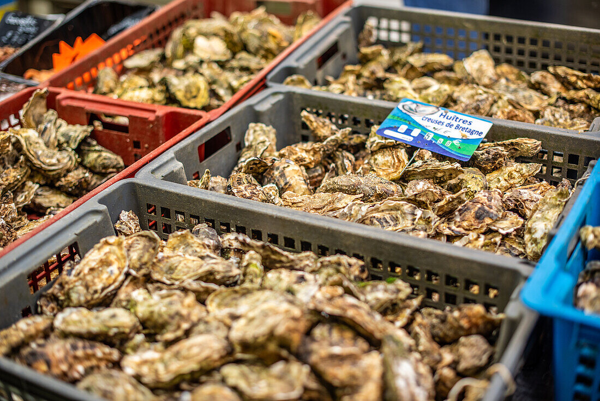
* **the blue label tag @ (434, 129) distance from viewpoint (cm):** 119.0
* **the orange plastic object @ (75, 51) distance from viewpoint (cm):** 162.7
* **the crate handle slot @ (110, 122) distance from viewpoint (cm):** 132.9
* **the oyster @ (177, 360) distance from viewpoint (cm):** 87.6
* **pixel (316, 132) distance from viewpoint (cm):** 127.3
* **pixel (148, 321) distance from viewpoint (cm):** 93.7
